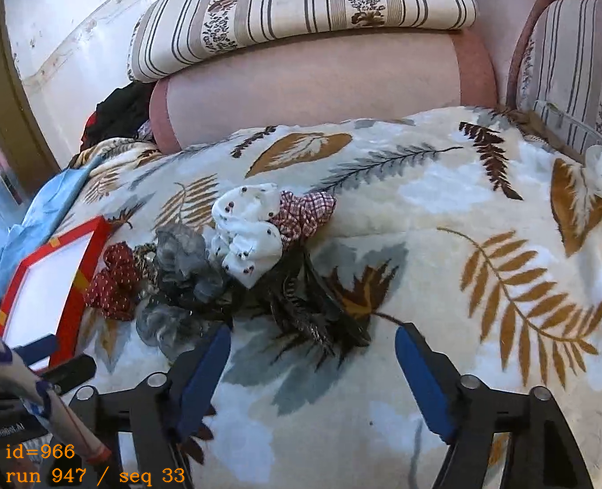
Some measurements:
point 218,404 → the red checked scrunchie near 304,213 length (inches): 6.5
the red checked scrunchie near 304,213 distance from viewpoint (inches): 9.1
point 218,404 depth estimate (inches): 6.3
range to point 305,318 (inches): 7.2
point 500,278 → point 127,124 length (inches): 35.0
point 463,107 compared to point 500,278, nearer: point 500,278
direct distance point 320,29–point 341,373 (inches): 20.3
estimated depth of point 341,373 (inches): 6.5
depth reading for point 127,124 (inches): 24.4
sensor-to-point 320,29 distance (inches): 14.7
